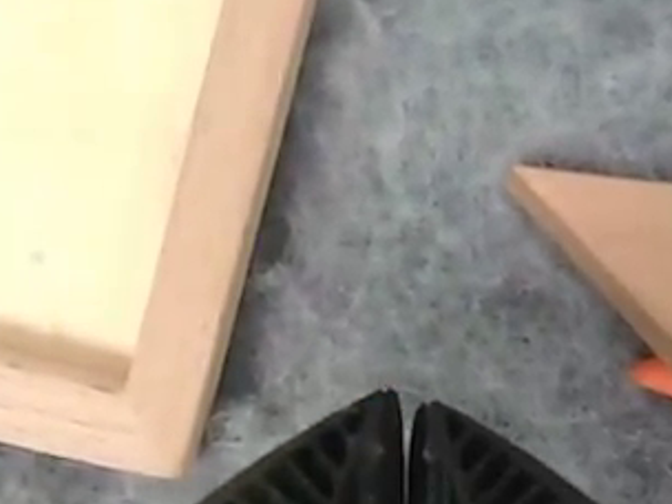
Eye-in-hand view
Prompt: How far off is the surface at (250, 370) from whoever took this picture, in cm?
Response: 14.2 centimetres

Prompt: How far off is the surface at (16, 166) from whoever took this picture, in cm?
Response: 14.0 centimetres

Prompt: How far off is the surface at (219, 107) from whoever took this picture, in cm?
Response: 13.1 centimetres

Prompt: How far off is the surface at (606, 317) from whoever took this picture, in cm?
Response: 13.9 centimetres

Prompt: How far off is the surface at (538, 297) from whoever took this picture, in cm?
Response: 13.9 centimetres

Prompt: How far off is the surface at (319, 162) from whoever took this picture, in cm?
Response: 13.9 centimetres

